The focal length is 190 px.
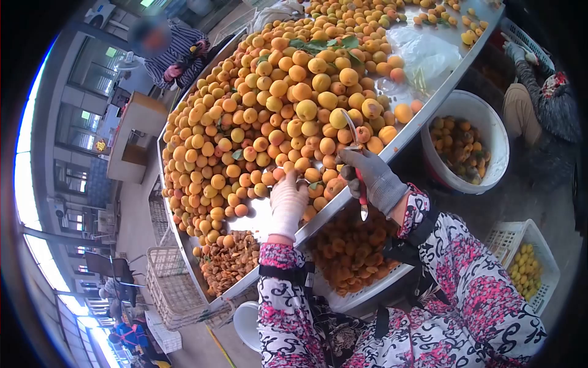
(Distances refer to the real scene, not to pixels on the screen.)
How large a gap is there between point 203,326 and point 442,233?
3.880 feet

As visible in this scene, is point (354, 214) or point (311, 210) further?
point (354, 214)

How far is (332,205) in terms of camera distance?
392 millimetres

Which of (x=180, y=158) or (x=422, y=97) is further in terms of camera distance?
(x=180, y=158)

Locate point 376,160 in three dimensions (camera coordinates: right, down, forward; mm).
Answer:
(119, -45, 283)

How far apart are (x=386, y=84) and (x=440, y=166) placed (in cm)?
25.8

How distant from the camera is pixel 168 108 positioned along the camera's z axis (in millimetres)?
2380

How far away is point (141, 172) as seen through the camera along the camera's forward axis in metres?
2.05

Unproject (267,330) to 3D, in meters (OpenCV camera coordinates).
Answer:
(-0.059, 0.242, 0.249)

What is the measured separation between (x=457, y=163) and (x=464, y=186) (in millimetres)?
154

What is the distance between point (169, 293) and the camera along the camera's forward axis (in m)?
0.74

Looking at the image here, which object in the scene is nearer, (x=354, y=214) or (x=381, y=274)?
(x=381, y=274)

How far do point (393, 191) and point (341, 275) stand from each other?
0.41 m

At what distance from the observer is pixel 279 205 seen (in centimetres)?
36.8

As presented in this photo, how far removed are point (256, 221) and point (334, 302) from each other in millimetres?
394

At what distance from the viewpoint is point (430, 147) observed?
0.40m

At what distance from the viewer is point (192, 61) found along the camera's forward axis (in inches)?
35.81

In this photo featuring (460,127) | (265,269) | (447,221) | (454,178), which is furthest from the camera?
(460,127)

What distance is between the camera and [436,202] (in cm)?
66.0

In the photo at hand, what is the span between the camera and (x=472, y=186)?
345 mm

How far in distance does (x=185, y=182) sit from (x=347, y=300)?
688 mm

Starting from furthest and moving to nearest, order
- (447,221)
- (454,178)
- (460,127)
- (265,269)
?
(460,127) → (454,178) → (265,269) → (447,221)

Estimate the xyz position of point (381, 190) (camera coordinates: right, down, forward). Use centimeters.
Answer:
(12.1, 0.3, 26.9)
